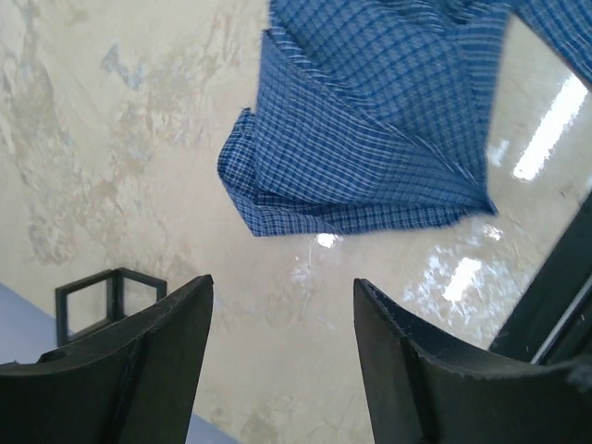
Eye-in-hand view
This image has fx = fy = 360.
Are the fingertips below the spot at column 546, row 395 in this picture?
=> No.
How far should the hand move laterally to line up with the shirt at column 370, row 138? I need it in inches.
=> Right by 2.2in.
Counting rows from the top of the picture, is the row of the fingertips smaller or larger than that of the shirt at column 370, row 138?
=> Larger.
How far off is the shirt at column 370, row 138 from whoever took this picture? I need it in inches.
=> 9.6in.
